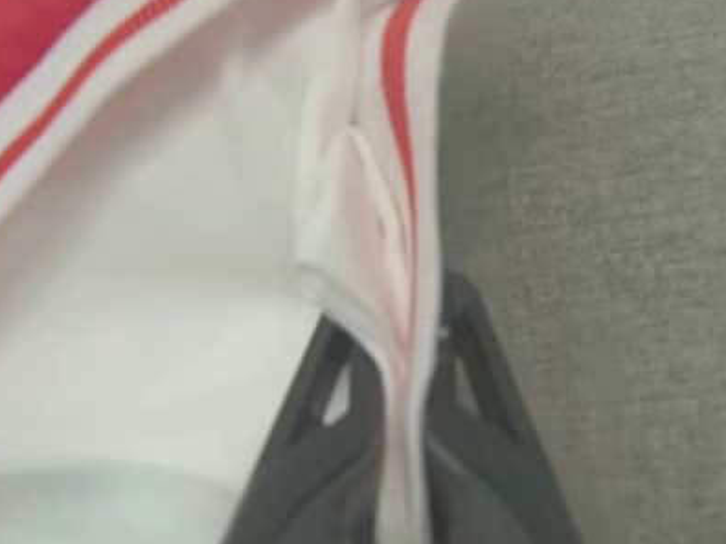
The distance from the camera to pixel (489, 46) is 0.151 metres.
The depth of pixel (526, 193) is 0.141 metres.
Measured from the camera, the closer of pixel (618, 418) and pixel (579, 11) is pixel (618, 418).
